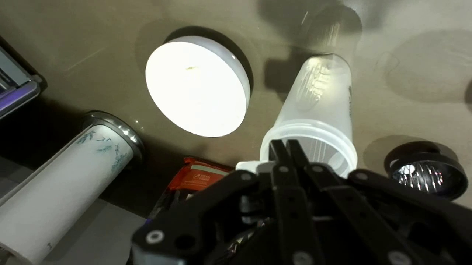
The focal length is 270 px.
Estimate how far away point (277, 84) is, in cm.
42.3
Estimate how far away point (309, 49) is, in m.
0.371
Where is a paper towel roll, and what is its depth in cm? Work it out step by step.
Position in the image: (43, 209)
Endpoints: (36, 171), (83, 212)
Span in the image = √((83 - 36)² + (212 - 171)²) = 62 px
Real span ≈ 12.1 cm
Depth = focal length × real span / span in the image = 270 × 12.1 / 62 = 52.7 cm
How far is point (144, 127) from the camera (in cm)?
61.6
